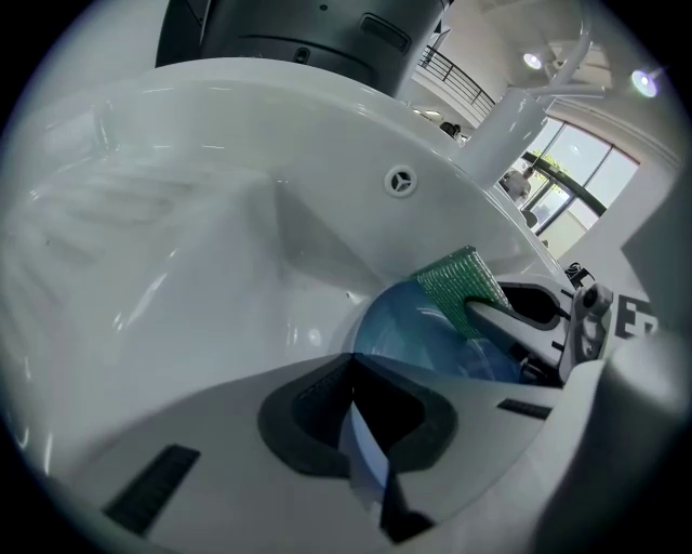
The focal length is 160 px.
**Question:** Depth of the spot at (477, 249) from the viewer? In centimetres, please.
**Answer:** The camera is 17.7 centimetres from the spot at (477, 249).

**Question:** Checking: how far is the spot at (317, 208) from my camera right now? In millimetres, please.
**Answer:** Looks like 133 millimetres.

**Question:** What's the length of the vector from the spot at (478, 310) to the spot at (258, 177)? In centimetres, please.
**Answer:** Around 21.7 centimetres, point to point.

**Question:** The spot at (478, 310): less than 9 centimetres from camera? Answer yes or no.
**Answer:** No

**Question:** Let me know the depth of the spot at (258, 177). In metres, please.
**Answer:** Roughly 0.100 metres from the viewpoint.

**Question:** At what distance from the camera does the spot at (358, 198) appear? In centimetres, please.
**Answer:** 13.1 centimetres or so.

